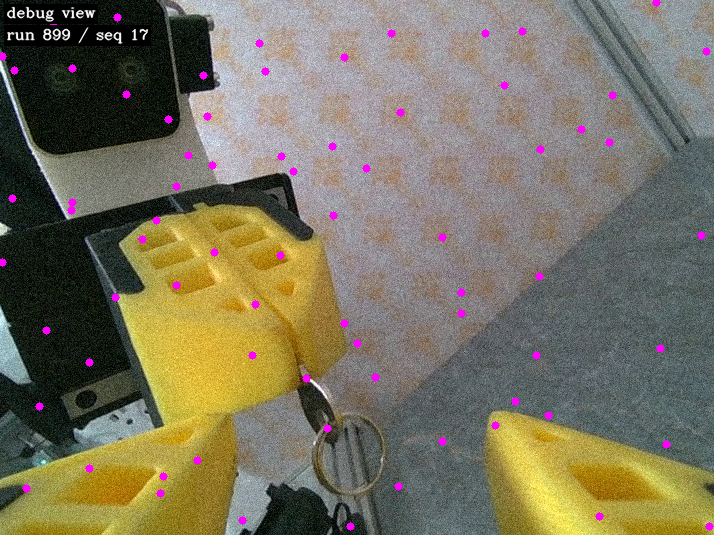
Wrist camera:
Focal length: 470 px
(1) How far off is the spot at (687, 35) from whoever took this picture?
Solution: The camera is 25.0 in from the spot at (687, 35).
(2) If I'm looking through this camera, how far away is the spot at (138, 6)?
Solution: Somewhere near 5.1 in.
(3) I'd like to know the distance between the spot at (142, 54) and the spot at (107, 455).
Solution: Close to 4.5 in.
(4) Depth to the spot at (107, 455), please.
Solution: I'd say 2.9 in.
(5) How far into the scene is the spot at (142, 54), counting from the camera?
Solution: Maybe 5.4 in.
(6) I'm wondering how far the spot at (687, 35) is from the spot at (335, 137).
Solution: Around 20.2 in.
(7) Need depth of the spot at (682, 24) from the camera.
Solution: Maybe 24.8 in.
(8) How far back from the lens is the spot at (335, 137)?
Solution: Somewhere near 28.4 in.
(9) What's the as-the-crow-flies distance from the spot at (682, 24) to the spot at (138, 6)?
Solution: Estimated: 29.9 in.
